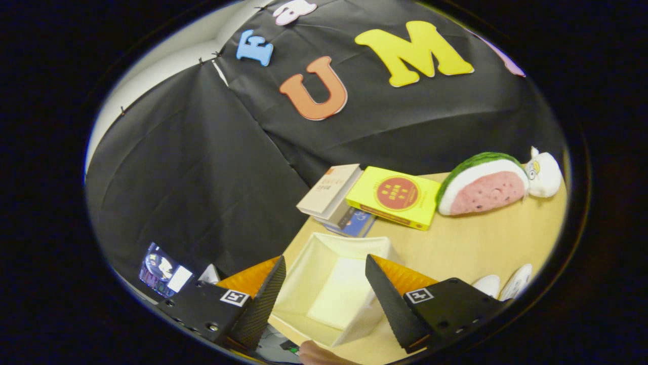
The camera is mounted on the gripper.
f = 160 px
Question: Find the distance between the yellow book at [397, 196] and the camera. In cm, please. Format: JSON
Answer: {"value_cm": 45.3}

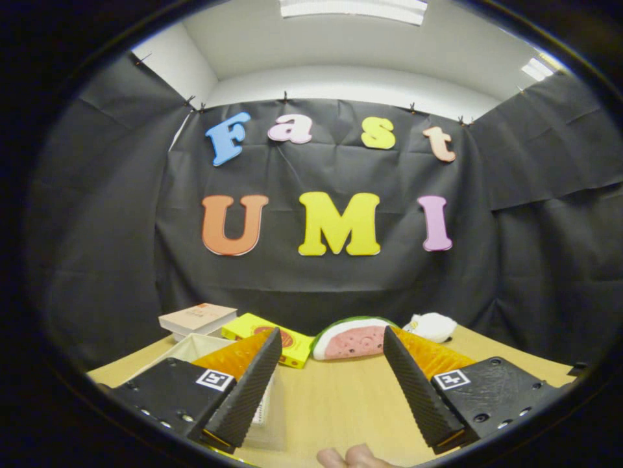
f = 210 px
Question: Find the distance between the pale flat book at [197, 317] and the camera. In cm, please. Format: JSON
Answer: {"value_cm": 57.2}

